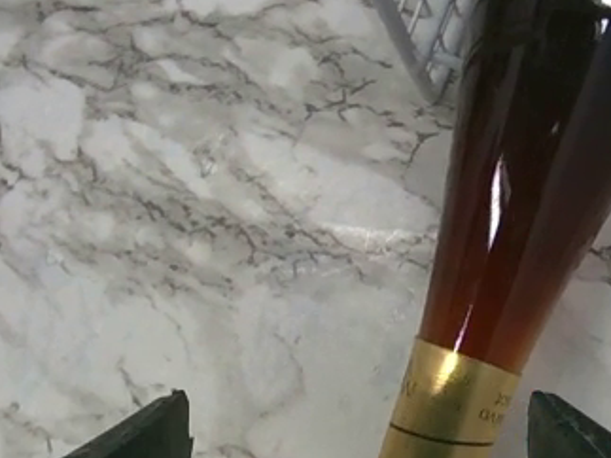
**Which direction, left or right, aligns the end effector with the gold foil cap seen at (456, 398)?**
I'm going with right.

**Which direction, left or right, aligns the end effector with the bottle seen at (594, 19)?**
I'm going with right.

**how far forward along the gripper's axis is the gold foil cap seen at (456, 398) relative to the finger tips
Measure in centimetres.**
Approx. 2.5 cm.

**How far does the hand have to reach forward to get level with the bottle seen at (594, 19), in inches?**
I'd say 3.4 in.

